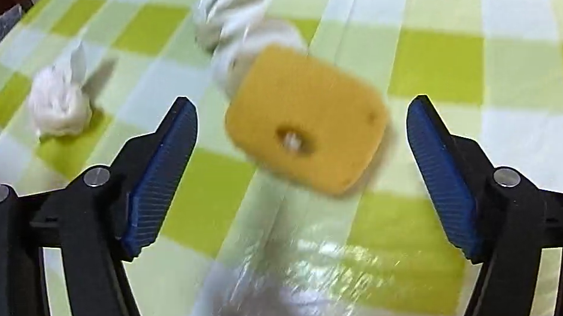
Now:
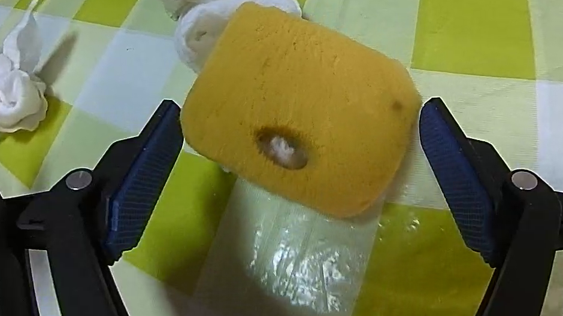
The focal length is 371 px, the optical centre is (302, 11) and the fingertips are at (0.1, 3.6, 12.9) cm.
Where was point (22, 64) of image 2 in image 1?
[73, 80]
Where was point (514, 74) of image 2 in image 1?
[467, 101]
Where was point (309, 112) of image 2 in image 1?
[313, 117]
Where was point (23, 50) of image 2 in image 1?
[73, 68]
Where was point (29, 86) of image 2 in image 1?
[80, 97]
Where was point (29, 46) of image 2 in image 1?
[77, 66]
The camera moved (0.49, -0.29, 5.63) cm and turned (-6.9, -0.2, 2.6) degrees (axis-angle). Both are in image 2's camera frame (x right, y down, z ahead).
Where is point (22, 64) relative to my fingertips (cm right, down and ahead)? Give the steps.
In image 1: (73, 80)
Lens distortion: too large to triangulate
Depth ≈ 17.1 cm
Right of the camera ≈ -16.5 cm
Down from the camera ≈ 3.1 cm
From the fingertips = (right, down, depth) - fingertips = (-16.5, 3.1, 17.1) - (0.1, 3.6, 12.9) = (-16.6, -0.5, 4.2) cm
Is that point where the fingertips would close? no
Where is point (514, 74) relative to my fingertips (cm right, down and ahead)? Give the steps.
In image 1: (467, 101)
Lens distortion: too large to triangulate
Depth ≈ 13.7 cm
Right of the camera ≈ 9.0 cm
Down from the camera ≈ 2.7 cm
From the fingertips = (right, down, depth) - fingertips = (9.0, 2.7, 13.7) - (0.1, 3.6, 12.9) = (8.9, -0.9, 0.8) cm
Is that point where the fingertips would close? no
